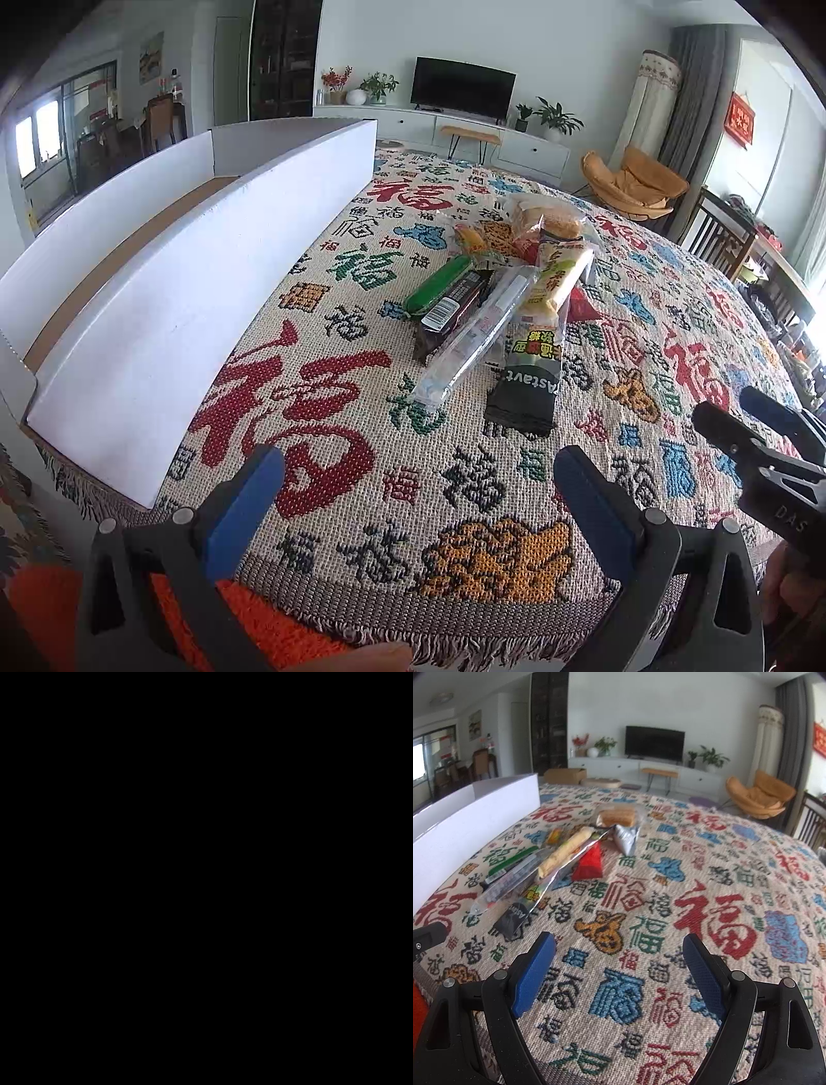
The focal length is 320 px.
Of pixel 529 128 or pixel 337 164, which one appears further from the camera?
pixel 529 128

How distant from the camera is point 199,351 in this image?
0.514ft

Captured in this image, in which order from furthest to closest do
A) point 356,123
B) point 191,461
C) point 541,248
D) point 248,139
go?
point 248,139, point 356,123, point 541,248, point 191,461

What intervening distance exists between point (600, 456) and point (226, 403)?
244 millimetres

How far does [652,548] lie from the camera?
0.048 meters

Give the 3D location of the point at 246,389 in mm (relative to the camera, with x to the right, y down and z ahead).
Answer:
(-108, 21, 180)

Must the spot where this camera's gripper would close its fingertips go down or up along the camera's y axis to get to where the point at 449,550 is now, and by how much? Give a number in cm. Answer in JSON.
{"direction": "down", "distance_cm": 6.2}

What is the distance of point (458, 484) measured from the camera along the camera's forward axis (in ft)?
0.530

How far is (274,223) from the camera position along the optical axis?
0.206 meters

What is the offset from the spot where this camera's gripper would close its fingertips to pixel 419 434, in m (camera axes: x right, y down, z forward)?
(0.002, 0.011, 0.047)

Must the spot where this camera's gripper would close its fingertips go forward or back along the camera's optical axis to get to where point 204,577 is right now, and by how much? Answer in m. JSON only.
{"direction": "back", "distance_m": 0.089}

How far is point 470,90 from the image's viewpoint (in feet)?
6.605

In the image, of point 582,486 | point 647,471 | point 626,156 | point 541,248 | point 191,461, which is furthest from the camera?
point 626,156

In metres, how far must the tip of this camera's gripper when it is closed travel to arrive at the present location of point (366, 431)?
0.053

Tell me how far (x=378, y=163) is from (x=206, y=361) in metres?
0.498

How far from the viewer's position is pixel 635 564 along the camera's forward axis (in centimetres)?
4.8

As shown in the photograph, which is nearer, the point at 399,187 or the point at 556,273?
the point at 556,273

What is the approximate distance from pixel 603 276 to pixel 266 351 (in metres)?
0.374

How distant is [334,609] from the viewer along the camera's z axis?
10.8 centimetres

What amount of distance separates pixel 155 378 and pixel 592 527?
19.3 cm

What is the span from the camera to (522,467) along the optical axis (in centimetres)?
17.1

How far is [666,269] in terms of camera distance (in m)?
0.419

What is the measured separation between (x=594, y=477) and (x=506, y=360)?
139mm

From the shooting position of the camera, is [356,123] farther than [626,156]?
No

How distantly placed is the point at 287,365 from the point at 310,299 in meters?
0.068

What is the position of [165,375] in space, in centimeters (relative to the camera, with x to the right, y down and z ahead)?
(-13.2, 1.0, 12.8)

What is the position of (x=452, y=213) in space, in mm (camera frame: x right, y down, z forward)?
(45, -184, 382)
